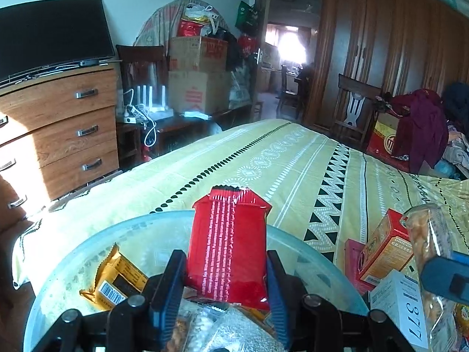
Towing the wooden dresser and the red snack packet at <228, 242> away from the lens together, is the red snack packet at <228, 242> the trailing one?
Yes.
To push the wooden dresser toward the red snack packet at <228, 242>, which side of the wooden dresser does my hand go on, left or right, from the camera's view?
Left.
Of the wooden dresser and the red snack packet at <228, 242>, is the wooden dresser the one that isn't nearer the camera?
Yes.
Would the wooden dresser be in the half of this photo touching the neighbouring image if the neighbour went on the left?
Yes.
